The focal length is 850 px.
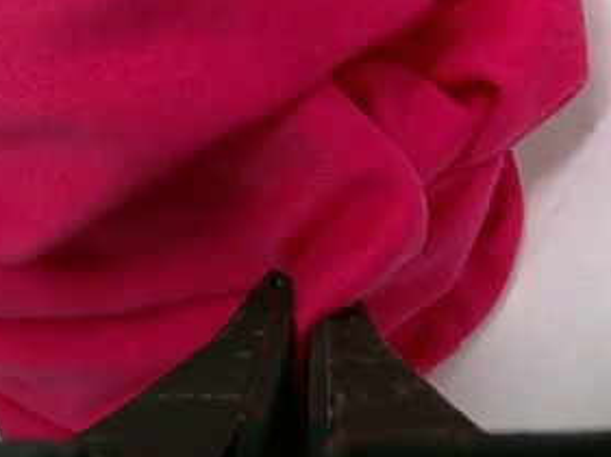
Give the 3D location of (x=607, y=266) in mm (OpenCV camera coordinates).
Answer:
(57, 7, 157)

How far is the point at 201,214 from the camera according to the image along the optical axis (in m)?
0.129

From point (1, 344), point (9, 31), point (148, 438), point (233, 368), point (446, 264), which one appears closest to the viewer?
point (148, 438)

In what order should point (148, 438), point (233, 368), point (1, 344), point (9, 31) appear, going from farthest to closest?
1. point (1, 344)
2. point (9, 31)
3. point (233, 368)
4. point (148, 438)

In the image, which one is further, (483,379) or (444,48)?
(483,379)

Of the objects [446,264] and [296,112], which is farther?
[446,264]

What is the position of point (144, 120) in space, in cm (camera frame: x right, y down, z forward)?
(-2.1, -1.4, 11.4)

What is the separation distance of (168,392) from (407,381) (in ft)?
0.085

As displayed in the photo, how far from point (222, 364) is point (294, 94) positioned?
0.037 metres

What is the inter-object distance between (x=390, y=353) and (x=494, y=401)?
0.077 m

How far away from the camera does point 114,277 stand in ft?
0.457

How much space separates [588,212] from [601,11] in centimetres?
3.7

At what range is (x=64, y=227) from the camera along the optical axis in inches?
5.02

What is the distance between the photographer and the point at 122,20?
0.111m

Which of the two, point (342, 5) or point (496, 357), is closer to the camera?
point (342, 5)

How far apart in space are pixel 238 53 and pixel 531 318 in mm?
86

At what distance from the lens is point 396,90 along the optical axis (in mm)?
123

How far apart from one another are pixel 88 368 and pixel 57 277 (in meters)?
0.019

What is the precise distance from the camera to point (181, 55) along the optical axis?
0.366ft

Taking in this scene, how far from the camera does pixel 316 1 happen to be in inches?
4.39

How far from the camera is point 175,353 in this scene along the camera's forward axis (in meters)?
0.140

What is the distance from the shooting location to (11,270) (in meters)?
0.145

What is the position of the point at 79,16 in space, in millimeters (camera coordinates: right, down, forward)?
(-30, -28, 113)
